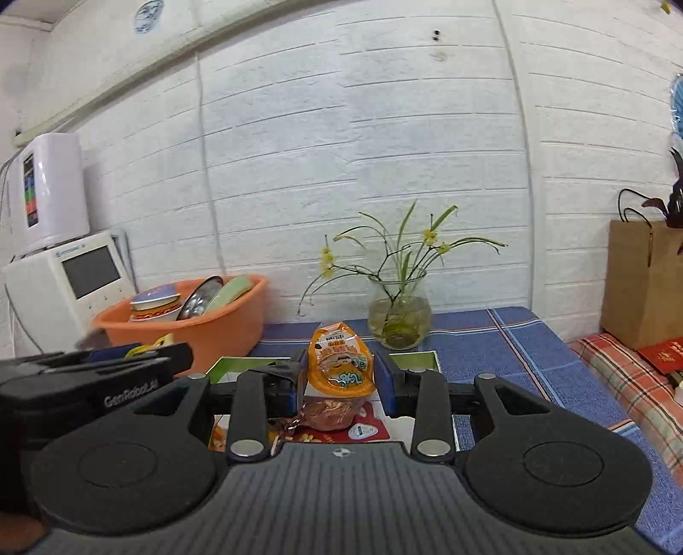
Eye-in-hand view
closer to viewer point column 331, row 363 vs point column 358, row 312: Point column 331, row 363
distance from camera to point column 237, row 225: 65.0 centimetres
camera-to-point column 491, row 192 distance: 55.6 centimetres
estimated 3D distance, point column 109, row 488 to point column 331, row 363: 11.1 centimetres
dist point column 491, row 192 to point column 540, row 149: 14.5 centimetres
measured depth of point column 109, row 488: 3.4 centimetres
